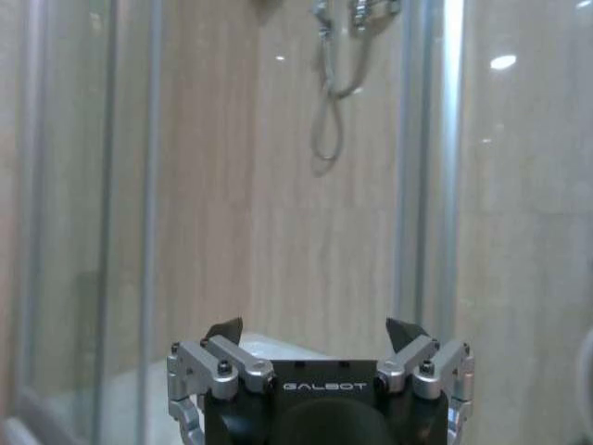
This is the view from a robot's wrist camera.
Query: Give me the difference in range between point <349, 240> and point <478, 143>, the first being farther. Measure in centimetres. Tell me briefly.
Result: 20.0 centimeters behind.
Query: Give me the difference in range between point <364, 255> and point <570, 400>, the first being farther. Measure in centimetres. Tell me briefly.
Result: 30.6 centimeters behind.
Query: Give me the difference in range between point <260, 239> and point <345, 272>, the first being farther. Measure in centimetres. Tell me briefly.
Result: 21.2 centimeters behind.
Query: What distance separates point <575, 283> from the camera? Measure in centimetres. Tell me briefly.
Result: I'd estimate 74.7 centimeters.
Query: How far do you reckon point <364, 255> is from point <345, 272>? Measure in centimetres. Tell me briefly.
Result: It's about 8.5 centimeters.
